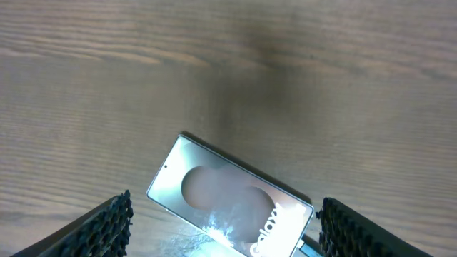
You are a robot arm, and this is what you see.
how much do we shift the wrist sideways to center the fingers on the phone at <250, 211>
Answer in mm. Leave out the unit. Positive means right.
+22
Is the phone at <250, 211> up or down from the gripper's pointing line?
down
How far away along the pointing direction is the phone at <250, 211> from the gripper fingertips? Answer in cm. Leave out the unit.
11.2
